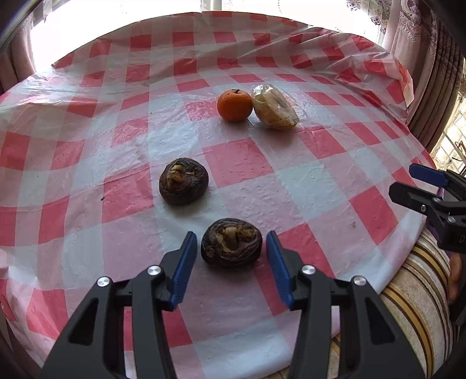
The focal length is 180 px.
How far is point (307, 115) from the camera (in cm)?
23.4
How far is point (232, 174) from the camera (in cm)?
16.4
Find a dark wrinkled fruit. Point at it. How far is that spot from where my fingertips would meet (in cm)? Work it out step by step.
Where the fingertips would meet: at (231, 238), depth ~ 13.1 cm
Dark wrinkled fruit: at (232, 242), depth ~ 10.6 cm
Ahead = object depth - fingertip depth = 10.6 - 13.1 = -2.5 cm
Right of the fingertips ~ 0.0 cm
Down from the fingertips ~ -0.4 cm
Distance = sqrt(ahead**2 + right**2 + down**2) = sqrt((-2.5)**2 + 0.0**2 + (-0.4)**2) = 2.5 cm
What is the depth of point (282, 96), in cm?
19.9
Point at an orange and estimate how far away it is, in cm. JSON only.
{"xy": [235, 103], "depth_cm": 18.9}
